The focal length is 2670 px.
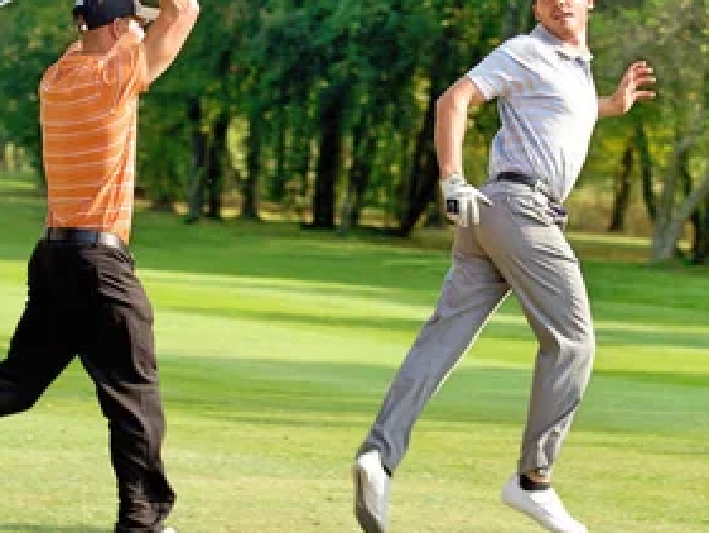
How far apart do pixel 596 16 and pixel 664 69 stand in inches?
80.9

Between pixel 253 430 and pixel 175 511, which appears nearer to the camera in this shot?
pixel 175 511

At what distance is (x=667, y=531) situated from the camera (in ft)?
37.7

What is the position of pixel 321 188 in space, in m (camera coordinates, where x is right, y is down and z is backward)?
(-0.89, -2.13, -72.93)

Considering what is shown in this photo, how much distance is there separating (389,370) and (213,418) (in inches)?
241

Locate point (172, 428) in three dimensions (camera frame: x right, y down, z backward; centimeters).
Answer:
(-106, 94, -1572)

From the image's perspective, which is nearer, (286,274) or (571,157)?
(571,157)

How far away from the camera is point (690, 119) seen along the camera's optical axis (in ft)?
167

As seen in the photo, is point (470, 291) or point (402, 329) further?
point (402, 329)

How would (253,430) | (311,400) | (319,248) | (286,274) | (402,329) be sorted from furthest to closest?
(319,248)
(286,274)
(402,329)
(311,400)
(253,430)

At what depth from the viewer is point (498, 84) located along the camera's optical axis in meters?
10.6

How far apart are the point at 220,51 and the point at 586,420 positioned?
164 feet

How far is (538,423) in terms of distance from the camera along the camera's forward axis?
36.3ft

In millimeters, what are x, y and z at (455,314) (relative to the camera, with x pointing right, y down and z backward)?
(410, 195, -10860)

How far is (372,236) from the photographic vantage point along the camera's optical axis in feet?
231

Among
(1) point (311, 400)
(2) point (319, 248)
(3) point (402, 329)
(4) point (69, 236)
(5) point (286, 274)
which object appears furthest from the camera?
(2) point (319, 248)

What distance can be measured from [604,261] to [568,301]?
44.8 metres

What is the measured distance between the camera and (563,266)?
35.2 ft

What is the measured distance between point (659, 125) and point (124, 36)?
4522 centimetres

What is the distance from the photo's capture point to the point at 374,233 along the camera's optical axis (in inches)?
2815

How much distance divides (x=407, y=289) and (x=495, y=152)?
3253cm

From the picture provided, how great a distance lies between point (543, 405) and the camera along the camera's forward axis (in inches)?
434

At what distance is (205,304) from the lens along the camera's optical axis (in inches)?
1315
